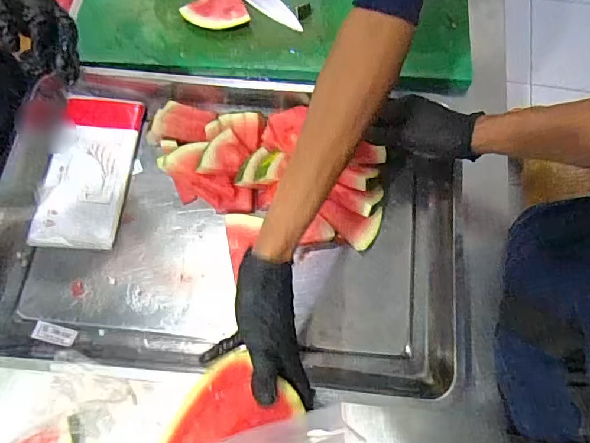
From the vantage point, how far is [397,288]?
59.7 cm

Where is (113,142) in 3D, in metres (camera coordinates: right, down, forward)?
(-0.249, -0.110, 0.660)

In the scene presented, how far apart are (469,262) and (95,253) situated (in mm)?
479

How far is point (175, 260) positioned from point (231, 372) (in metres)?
0.204

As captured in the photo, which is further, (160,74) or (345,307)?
(160,74)

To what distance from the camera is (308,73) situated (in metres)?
0.684

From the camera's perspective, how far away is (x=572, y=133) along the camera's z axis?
17.58 inches

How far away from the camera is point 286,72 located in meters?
0.691

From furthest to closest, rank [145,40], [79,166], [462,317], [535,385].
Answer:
[145,40] → [79,166] → [462,317] → [535,385]

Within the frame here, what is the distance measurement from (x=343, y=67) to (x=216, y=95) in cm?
29.9

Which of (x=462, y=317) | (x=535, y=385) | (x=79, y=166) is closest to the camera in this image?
(x=535, y=385)

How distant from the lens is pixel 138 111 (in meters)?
0.687

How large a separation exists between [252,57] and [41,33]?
0.305m

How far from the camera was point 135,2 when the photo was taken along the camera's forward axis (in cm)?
73.7

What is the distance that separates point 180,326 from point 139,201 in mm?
181

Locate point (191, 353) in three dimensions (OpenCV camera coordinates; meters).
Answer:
(-0.123, 0.157, 0.584)

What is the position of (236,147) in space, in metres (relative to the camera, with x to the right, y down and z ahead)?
(-0.074, -0.097, 0.609)

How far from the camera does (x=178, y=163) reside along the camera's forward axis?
0.583 m

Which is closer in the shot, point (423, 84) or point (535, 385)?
point (535, 385)

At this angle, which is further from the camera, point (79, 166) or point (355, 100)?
point (79, 166)

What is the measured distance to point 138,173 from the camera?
0.668 m

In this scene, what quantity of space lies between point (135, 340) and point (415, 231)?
1.228 feet

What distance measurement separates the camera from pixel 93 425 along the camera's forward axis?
544 millimetres
